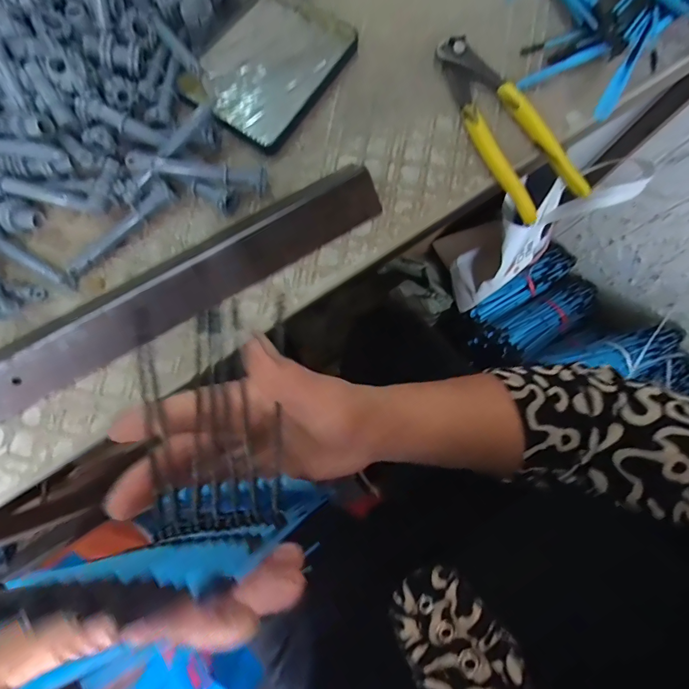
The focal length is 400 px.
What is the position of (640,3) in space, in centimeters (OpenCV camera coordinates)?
(23.3, -26.8, 31.5)

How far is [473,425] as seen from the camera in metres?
0.269

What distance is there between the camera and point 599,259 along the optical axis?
0.893m

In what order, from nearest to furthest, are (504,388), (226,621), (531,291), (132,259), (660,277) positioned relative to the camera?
1. (226,621)
2. (504,388)
3. (132,259)
4. (660,277)
5. (531,291)

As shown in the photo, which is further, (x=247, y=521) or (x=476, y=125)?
(x=476, y=125)

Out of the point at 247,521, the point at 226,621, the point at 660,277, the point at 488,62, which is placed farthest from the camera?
the point at 660,277

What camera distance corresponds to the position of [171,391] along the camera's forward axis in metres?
0.214

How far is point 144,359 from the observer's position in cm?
21.5

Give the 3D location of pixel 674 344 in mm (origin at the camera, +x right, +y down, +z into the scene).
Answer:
(641, 1, 780)

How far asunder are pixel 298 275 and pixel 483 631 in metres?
0.243

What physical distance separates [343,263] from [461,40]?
210 mm

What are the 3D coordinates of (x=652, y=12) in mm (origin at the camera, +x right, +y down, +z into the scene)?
(234, -253, 305)

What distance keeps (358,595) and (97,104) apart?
50.2cm

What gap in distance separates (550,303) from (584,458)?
713 millimetres

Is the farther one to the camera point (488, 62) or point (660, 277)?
point (660, 277)

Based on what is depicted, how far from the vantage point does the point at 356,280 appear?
936 mm

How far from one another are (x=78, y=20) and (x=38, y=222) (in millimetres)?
154

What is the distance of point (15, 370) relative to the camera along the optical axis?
0.865 ft

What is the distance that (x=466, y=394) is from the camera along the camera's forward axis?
0.908 feet

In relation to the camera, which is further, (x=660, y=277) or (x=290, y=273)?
(x=660, y=277)

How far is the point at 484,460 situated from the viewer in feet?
0.908

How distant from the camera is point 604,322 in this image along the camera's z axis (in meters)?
0.982

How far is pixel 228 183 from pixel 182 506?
0.220 m
